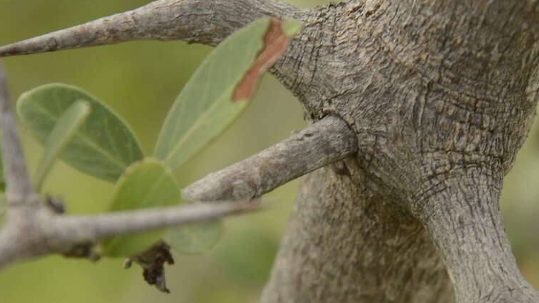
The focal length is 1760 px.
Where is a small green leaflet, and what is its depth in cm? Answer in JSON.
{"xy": [209, 96], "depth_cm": 28.8}
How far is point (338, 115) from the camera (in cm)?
30.3
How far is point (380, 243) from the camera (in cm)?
32.1
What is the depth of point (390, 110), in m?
0.300
